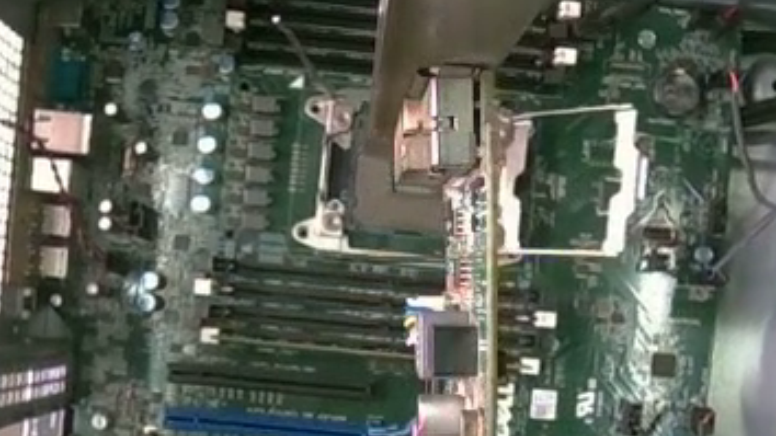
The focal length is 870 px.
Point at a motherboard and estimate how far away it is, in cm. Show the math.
Position in the image: (244, 272)
Edge pixels: (59, 311), (709, 352)
Apparent size = √((709 - 59)² + (352 - 311)²) = 651 px
True size ≈ 29.4 cm
Depth = focal length · true size / apparent size = 870 · 29.4 / 651 = 39.3 cm
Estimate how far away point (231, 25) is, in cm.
36.5
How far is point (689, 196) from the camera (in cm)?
39.1
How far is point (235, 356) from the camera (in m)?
0.386
